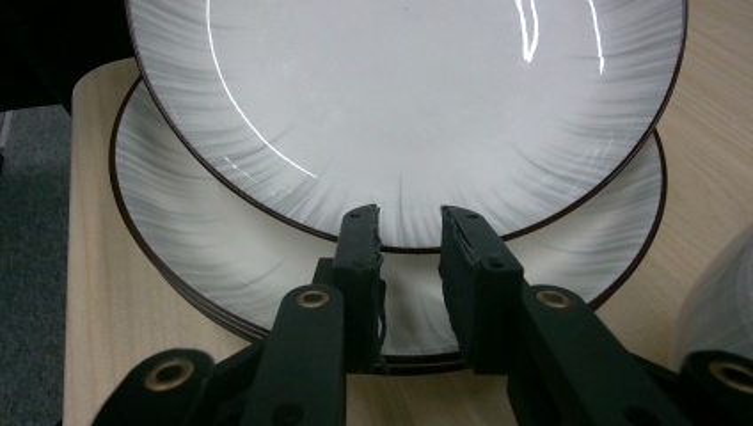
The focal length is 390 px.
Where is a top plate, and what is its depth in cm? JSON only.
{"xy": [409, 107], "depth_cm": 14.6}
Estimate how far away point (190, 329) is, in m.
0.125
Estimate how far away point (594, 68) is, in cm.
13.2
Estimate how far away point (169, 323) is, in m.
0.126
